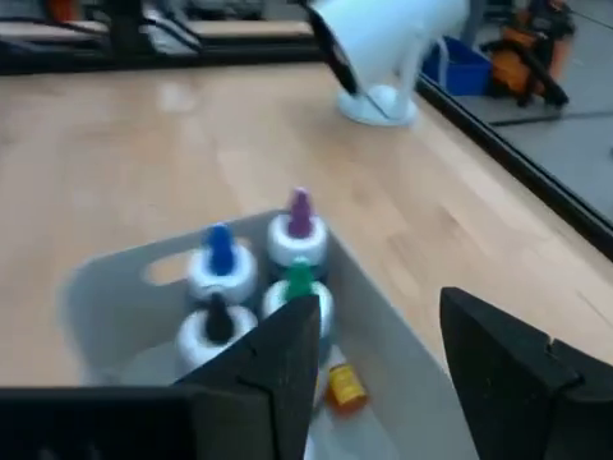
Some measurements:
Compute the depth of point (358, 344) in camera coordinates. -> Somewhere near 0.241 metres.
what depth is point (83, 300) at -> Approximately 0.218 metres.
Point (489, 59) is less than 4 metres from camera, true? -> Yes
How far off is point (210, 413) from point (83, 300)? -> Around 0.205 metres, point to point.
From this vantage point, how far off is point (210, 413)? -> 0.041 metres.
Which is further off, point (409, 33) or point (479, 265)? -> Point (409, 33) is farther.
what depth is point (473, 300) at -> It's roughly 0.093 metres from the lens.
